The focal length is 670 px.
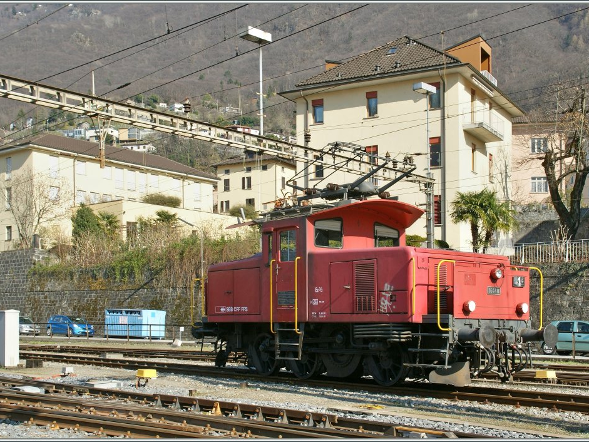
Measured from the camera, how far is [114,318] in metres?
35.7

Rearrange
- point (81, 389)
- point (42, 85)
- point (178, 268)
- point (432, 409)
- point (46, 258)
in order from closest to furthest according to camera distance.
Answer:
point (432, 409) < point (81, 389) < point (42, 85) < point (178, 268) < point (46, 258)

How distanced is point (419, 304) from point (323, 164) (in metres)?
10.2

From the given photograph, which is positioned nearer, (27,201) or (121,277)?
(121,277)

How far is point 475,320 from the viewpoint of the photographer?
1222 centimetres

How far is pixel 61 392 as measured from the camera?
507 inches

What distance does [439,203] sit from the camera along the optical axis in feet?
131

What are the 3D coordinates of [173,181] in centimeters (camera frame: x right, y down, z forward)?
(-1206, -388, 6676)

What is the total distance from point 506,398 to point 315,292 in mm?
4231

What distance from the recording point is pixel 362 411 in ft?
33.5

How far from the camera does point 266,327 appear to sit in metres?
15.1

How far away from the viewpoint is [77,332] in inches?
1501

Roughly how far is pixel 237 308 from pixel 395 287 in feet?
14.7

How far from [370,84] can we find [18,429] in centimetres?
3563

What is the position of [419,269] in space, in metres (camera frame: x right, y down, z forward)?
(2.27, 0.88, 12.30)

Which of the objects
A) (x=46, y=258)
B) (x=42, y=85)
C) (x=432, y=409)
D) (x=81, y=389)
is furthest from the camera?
(x=46, y=258)

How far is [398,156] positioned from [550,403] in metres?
32.3

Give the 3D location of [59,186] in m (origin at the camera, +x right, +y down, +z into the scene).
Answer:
(-19.88, -2.89, 56.84)

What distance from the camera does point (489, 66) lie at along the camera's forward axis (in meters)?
45.9

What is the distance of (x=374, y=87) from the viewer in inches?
1654

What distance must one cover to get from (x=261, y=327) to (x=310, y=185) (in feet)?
99.8

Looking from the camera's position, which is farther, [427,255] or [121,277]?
[121,277]

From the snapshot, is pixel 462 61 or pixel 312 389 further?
pixel 462 61
